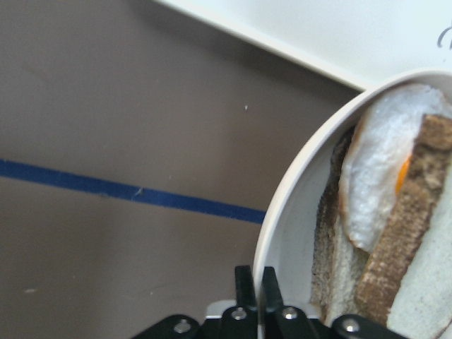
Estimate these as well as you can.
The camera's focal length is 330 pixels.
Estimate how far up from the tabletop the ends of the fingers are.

10 centimetres

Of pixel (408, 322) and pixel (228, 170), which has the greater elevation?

Pixel (408, 322)

